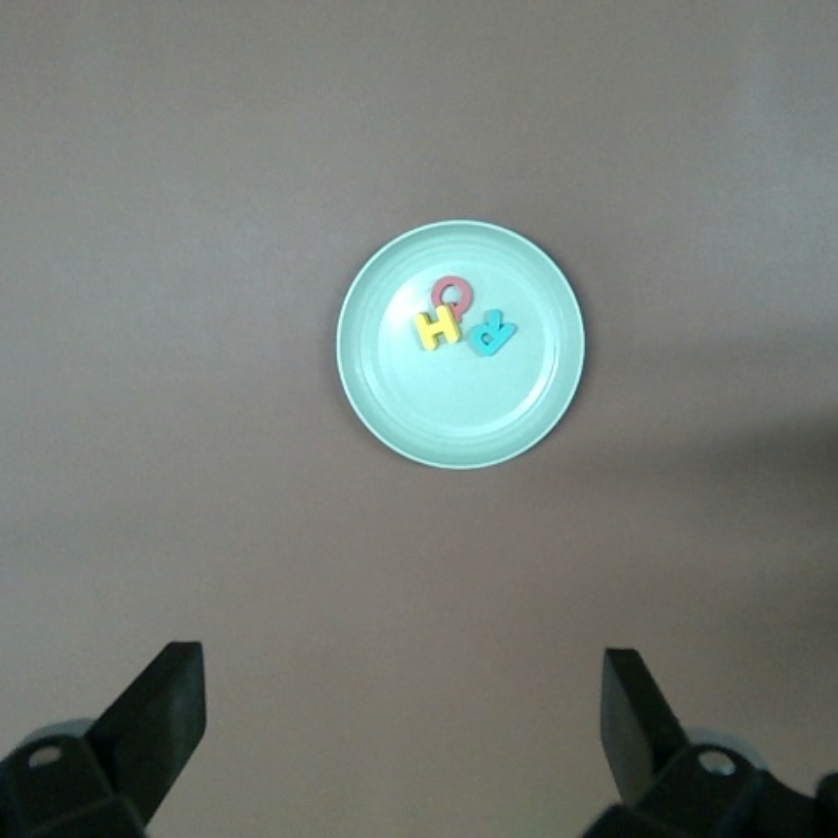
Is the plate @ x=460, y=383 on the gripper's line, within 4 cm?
Nope.

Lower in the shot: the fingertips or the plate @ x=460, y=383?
The fingertips.

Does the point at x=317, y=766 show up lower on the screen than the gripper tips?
Yep.

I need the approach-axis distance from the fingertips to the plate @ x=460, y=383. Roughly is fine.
41 cm.

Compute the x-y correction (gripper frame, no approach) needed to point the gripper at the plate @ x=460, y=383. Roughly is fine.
Right by 2 cm, up by 6 cm.

